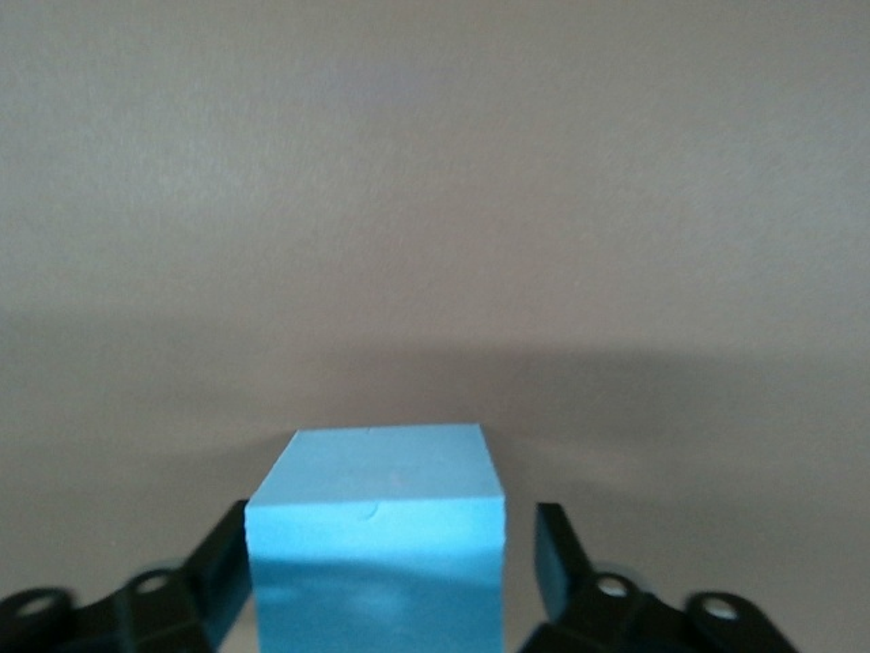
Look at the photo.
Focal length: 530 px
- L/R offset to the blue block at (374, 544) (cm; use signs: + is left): 0.4
